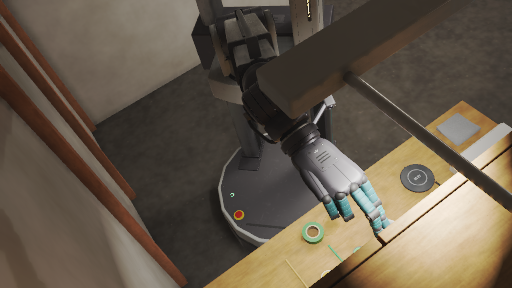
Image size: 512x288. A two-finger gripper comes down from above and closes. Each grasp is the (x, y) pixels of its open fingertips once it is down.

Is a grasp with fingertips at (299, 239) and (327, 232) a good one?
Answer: Yes

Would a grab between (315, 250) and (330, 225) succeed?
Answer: No

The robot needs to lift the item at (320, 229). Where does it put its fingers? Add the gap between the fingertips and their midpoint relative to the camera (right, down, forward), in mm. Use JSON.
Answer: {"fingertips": [[298, 235], [328, 232]], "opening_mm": 86, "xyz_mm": [164, 258, 1257]}

